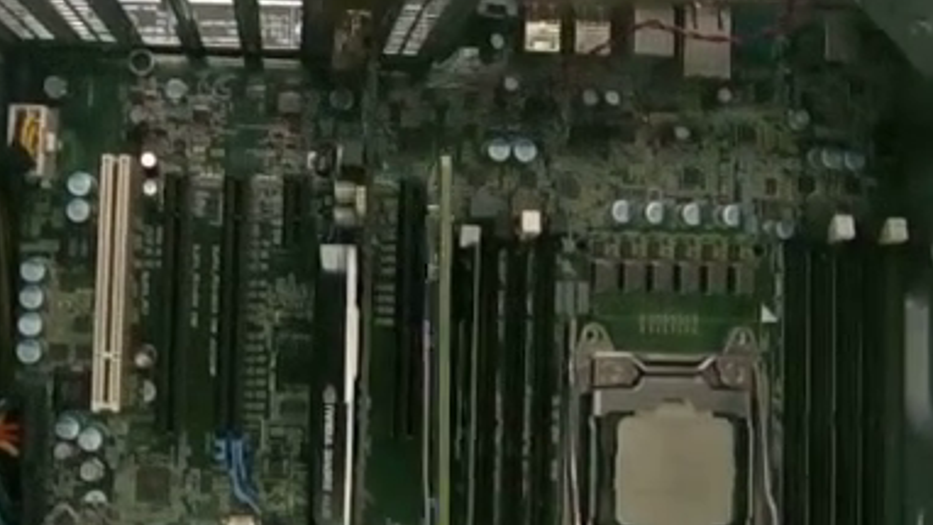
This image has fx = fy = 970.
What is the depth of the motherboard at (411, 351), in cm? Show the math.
Actual size ≈ 31.7 cm
Endpoints: (14, 354), (896, 349)
Size in pixels = √((896 − 14)² + (354 − 349)²) = 882 px
Depth = focal length × actual size ÷ size in pixels = 970 × 31.7 ÷ 882 = 34.9 cm
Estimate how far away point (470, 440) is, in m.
0.342
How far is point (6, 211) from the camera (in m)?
0.325
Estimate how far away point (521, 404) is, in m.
0.344
